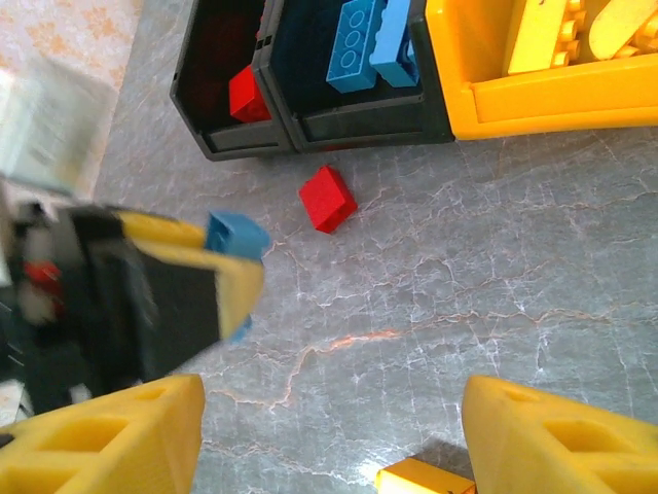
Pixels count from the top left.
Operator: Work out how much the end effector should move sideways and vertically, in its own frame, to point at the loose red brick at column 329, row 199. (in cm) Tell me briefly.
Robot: Shift 0.3 cm to the left and 2.5 cm down.
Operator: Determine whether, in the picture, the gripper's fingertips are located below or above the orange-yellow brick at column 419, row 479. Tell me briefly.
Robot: The gripper's fingertips appear above the orange-yellow brick at column 419, row 479 in the picture.
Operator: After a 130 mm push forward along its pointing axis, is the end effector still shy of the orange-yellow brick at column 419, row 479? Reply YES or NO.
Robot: NO
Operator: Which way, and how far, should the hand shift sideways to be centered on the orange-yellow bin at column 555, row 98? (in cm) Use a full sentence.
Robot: The lateral move that lines the hand up with the orange-yellow bin at column 555, row 98 is 9.9 cm to the right.
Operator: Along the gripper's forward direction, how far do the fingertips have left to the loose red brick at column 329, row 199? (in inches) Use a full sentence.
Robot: The forward distance from the fingertips along the gripper's pointing direction to the loose red brick at column 329, row 199 is 8.0 in.
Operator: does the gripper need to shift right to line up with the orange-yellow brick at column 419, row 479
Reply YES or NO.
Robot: YES
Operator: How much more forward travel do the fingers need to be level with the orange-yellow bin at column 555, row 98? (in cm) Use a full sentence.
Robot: Moving straight along its axis, the tool tip reaches the level of the orange-yellow bin at column 555, row 98 after 11.9 cm.
